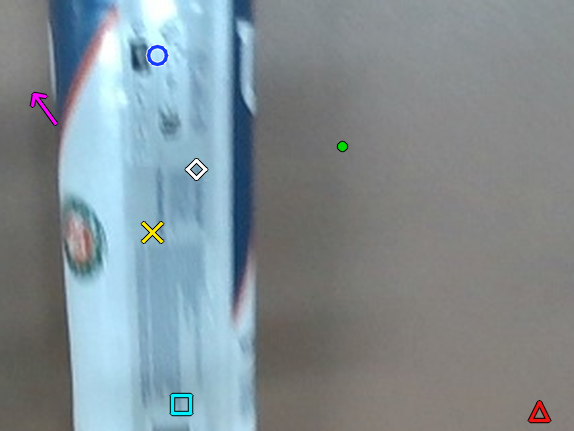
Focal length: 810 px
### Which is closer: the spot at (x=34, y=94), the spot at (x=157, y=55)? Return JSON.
{"estimate": "spot at (x=157, y=55)"}

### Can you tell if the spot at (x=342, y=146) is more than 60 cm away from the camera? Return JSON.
{"estimate": false}

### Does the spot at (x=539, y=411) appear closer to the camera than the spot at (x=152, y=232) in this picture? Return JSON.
{"estimate": false}

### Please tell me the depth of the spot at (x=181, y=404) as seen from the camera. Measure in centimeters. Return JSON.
{"estimate_cm": 29.0}

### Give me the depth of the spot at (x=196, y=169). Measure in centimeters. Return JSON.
{"estimate_cm": 27.2}

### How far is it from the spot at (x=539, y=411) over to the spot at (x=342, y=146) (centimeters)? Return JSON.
{"estimate_cm": 15.3}

